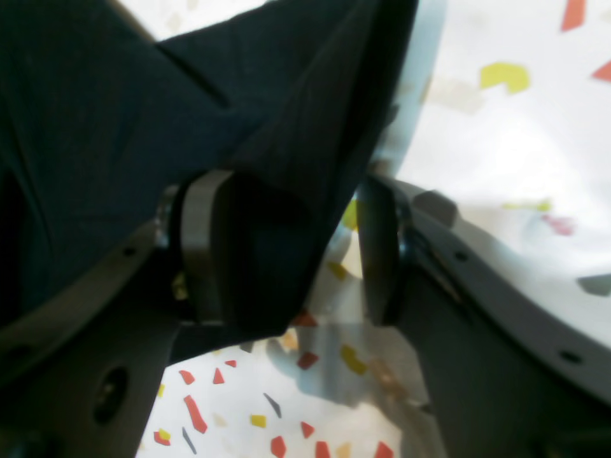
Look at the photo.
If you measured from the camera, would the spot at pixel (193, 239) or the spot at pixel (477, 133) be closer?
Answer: spot at pixel (193, 239)
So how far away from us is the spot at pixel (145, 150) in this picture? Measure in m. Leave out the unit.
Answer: 0.145
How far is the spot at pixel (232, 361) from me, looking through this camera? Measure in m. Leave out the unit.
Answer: 0.157
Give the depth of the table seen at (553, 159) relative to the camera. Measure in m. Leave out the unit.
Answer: 0.099
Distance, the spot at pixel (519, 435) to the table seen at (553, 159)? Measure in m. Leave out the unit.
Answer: 0.075
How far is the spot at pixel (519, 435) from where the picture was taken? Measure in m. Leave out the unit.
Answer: 0.058
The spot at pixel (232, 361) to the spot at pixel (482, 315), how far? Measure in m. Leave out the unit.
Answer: 0.122
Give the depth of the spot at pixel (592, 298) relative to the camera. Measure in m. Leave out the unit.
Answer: 0.101
